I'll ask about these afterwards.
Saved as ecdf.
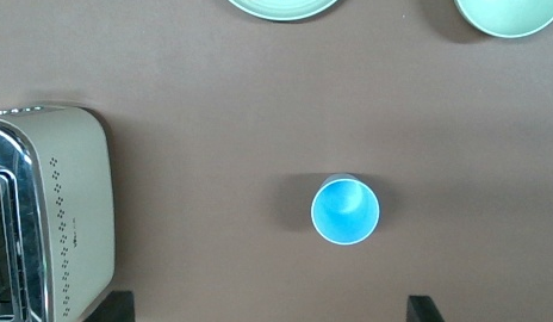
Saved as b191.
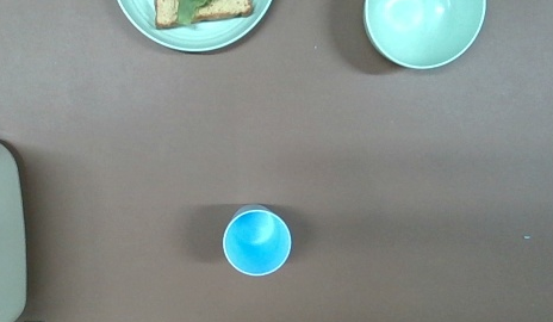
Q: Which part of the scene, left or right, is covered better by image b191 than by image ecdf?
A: Right.
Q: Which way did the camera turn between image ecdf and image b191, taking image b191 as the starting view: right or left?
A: Left.
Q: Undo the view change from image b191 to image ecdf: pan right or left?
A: Right.
